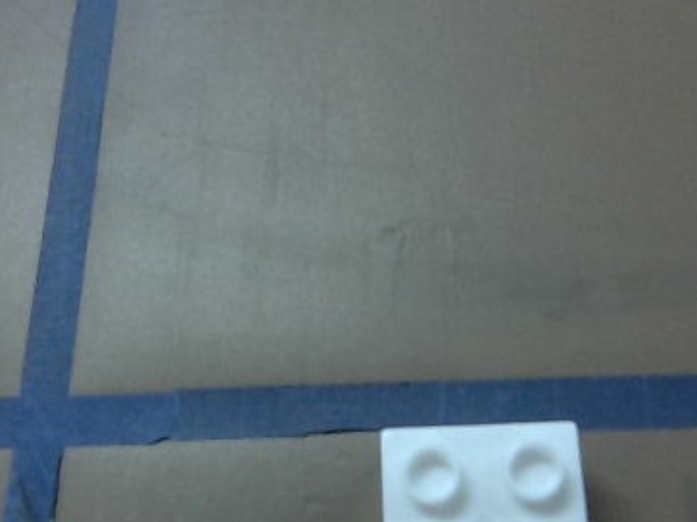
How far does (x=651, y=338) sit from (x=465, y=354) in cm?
3.5

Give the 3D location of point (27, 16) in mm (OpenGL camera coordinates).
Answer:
(-75, 57, -210)

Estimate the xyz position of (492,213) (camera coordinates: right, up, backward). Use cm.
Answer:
(2.9, 0.9, -17.9)

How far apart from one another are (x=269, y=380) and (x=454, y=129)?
0.065 meters

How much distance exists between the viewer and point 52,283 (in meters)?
0.183

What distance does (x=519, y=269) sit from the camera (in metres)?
0.173

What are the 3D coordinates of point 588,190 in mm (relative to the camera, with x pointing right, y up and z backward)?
(48, 14, -178)

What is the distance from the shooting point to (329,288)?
176 millimetres

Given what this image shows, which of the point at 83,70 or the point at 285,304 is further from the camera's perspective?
the point at 83,70

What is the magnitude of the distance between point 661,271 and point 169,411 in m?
0.097

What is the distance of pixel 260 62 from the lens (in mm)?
199

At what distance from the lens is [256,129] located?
19.2 cm

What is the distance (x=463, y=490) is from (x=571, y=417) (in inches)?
1.27

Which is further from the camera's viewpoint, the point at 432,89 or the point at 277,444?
the point at 432,89

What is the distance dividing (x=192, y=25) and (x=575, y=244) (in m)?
0.099

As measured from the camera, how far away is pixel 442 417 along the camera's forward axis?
0.537ft

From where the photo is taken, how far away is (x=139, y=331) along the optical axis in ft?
0.580

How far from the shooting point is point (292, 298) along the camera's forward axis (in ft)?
0.578

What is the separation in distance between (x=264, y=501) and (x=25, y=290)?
0.218 feet

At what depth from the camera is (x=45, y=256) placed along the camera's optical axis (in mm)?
186

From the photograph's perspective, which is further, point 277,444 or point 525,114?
point 525,114
